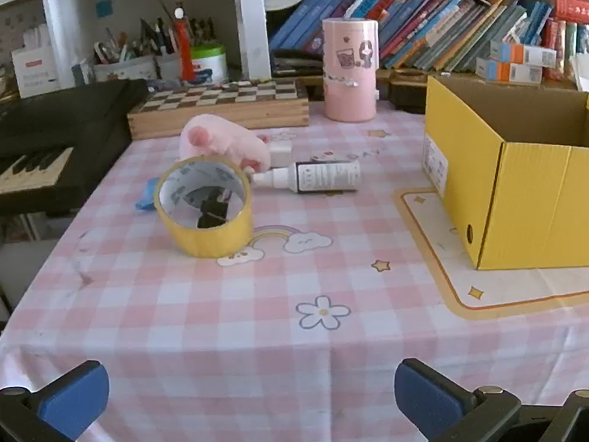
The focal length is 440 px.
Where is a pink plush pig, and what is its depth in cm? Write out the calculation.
Position in the image: (225, 141)
Edges: (180, 133), (269, 150)
Span in pixels = sqrt((269 - 180)^2 + (150 - 133)^2) = 91 px
True span: about 10.3 cm
Depth = focal length * true span / span in pixels = 440 * 10.3 / 91 = 49.8 cm
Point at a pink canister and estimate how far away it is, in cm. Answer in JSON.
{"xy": [350, 69], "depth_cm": 61.3}
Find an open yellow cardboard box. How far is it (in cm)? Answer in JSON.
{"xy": [553, 180], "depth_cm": 28.4}
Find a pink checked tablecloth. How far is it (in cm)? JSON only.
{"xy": [251, 322], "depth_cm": 32.3}
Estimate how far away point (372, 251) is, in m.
0.38
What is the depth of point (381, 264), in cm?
36.5
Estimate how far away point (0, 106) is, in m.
0.80
